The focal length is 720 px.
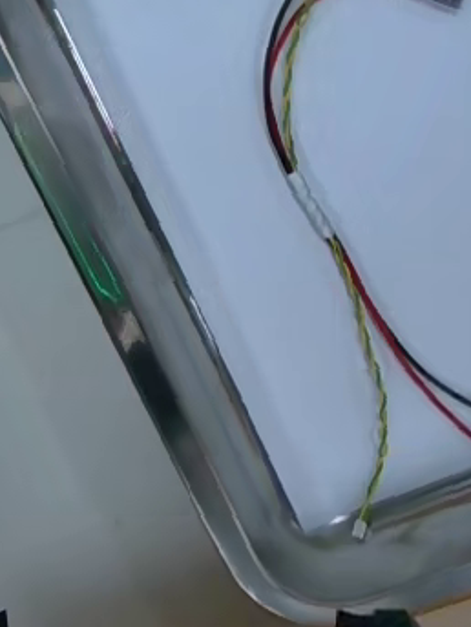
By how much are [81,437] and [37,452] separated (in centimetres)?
1.8

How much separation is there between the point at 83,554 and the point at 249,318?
0.380 ft

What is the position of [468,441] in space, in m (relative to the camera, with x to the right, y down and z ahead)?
(0.079, 0.043, 0.254)

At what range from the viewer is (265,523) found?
0.823 feet

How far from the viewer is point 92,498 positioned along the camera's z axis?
0.271 metres

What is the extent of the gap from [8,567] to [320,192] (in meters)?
0.188

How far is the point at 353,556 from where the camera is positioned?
10.05 inches

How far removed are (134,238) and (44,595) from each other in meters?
0.152

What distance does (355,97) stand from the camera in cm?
22.6

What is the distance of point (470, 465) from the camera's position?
0.256m

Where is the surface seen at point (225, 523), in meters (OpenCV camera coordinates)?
(-0.004, 0.067, 0.235)

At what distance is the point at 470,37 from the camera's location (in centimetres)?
22.0

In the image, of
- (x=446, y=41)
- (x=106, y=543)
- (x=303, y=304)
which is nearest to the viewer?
(x=446, y=41)

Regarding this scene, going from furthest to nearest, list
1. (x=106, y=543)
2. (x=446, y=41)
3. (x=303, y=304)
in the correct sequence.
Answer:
(x=106, y=543)
(x=303, y=304)
(x=446, y=41)

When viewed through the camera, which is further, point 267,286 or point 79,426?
point 79,426

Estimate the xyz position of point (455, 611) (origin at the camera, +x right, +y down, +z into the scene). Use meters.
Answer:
(0.080, 0.109, 0.276)

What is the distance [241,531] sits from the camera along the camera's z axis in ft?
0.776

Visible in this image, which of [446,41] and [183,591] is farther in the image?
[183,591]

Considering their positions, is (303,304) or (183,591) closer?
(303,304)

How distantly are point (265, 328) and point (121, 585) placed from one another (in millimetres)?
119

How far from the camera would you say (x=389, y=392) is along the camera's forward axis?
25.0 cm

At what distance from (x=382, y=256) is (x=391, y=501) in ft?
0.286

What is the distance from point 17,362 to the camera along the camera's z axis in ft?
0.846
